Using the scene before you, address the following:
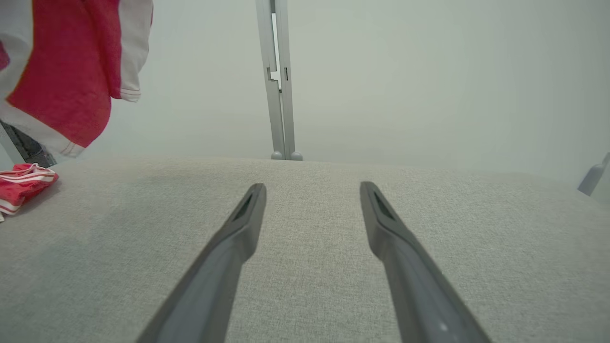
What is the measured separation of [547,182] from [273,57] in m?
0.656

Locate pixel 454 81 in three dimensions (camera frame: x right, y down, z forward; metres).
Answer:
(0.399, -0.237, 0.614)

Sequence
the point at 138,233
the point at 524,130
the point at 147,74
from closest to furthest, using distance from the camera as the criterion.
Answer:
the point at 138,233 < the point at 524,130 < the point at 147,74

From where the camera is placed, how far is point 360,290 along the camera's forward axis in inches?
8.18

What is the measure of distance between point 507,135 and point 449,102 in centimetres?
20.2

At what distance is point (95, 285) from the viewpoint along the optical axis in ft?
0.720

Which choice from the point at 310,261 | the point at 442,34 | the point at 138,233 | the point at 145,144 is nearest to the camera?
the point at 310,261

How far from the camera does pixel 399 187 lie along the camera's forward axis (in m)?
0.353

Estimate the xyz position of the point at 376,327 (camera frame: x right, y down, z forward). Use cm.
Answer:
(5.6, 12.2, 18.1)

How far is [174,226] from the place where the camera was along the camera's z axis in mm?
286

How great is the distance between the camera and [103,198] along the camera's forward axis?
348 mm

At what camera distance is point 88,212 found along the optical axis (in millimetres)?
318

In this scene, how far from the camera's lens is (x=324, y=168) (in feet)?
1.378

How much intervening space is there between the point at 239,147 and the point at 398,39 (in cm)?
56.8

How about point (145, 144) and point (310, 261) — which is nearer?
point (310, 261)

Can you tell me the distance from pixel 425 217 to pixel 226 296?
283mm

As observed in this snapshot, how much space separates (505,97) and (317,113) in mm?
509

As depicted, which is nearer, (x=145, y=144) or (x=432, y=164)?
(x=432, y=164)

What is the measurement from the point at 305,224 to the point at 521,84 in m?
0.707

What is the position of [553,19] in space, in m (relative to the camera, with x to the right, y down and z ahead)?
(0.588, -0.360, 0.514)

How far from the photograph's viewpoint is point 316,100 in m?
0.694

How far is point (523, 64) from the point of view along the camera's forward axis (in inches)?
22.37

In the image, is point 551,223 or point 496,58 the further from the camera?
point 496,58
